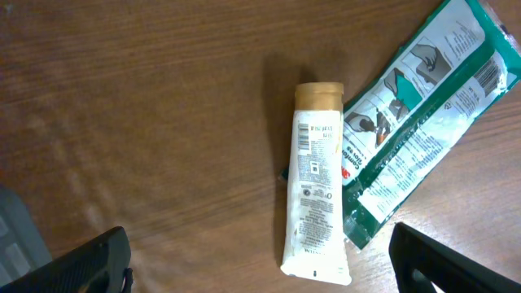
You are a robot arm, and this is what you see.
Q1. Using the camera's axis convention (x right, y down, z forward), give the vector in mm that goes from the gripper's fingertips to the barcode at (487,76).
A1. [268, -118, 214]

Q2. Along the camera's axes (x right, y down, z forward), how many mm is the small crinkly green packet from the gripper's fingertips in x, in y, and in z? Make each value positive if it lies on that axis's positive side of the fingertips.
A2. [222, -121, 207]

